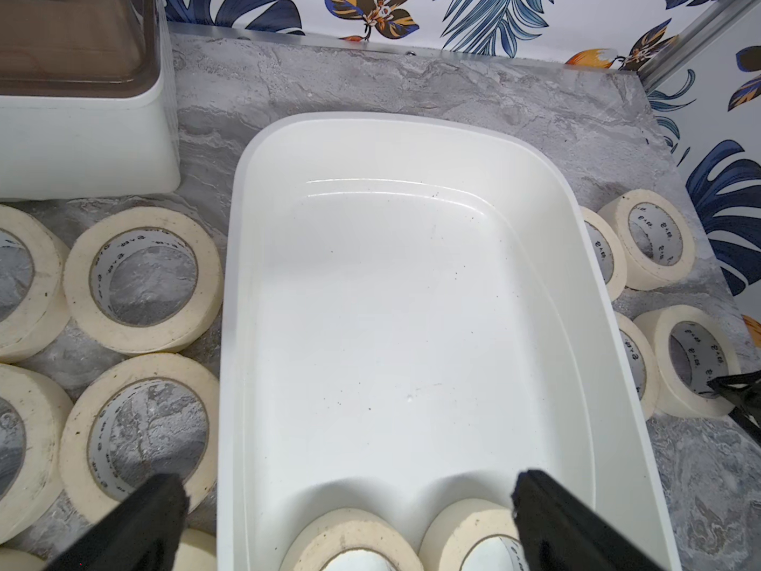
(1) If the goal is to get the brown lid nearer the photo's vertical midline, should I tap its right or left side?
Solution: left
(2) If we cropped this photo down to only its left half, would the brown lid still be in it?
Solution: yes
